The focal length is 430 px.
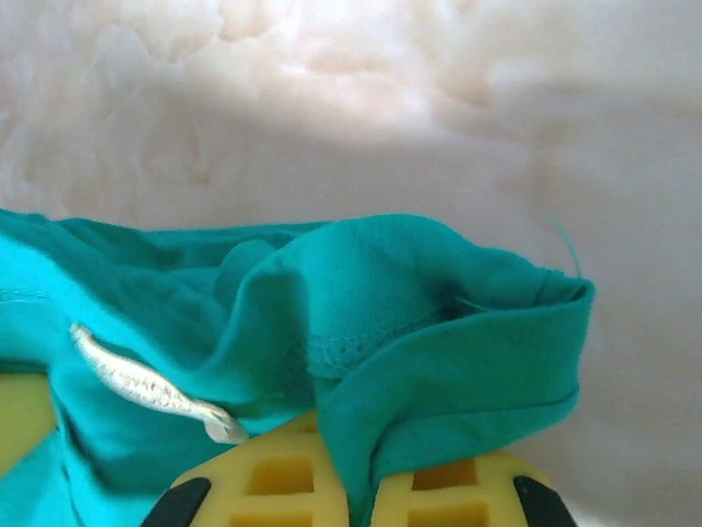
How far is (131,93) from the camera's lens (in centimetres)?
15.4

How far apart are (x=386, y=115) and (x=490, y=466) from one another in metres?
0.080

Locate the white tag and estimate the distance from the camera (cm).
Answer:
[154, 384], 9.1 cm

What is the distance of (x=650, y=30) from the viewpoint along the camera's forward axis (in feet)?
0.259

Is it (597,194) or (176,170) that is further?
(176,170)

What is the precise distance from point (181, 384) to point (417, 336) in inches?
1.98

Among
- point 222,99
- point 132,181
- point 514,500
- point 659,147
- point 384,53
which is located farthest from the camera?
point 132,181

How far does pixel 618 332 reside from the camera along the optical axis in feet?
0.275

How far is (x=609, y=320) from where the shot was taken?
0.085 m

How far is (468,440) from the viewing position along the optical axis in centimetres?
7.2

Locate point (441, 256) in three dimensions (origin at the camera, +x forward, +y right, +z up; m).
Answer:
(0.074, 0.016, 0.002)

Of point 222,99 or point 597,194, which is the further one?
point 222,99

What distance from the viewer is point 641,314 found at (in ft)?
0.269

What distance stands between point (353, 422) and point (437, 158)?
6.2cm

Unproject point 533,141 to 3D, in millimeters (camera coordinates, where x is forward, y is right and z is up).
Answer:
(90, 38, 27)

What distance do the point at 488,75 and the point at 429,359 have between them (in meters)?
0.064

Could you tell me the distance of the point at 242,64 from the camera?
12.7 centimetres

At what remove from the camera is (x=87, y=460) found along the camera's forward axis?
108mm
